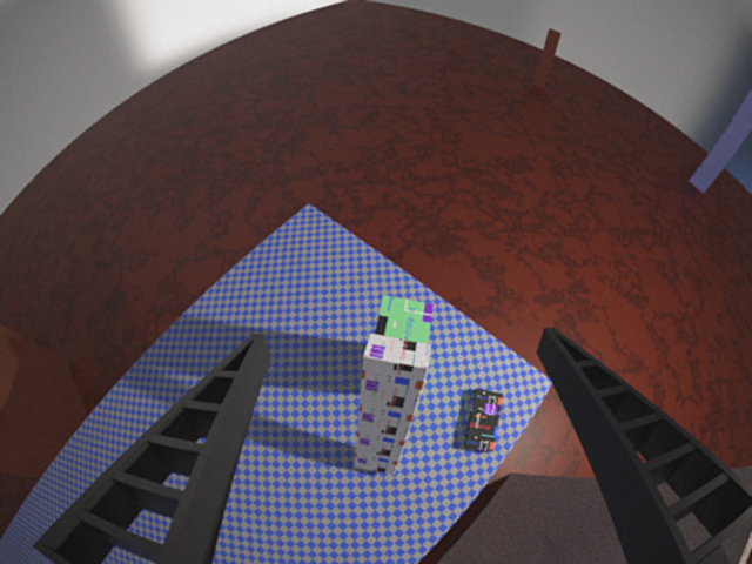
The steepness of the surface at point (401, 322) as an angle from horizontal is 0 deg.
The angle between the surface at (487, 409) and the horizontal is 0 deg.
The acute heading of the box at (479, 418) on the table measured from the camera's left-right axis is 75 deg.
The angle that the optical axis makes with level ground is 61 deg.
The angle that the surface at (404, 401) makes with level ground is 62 deg.
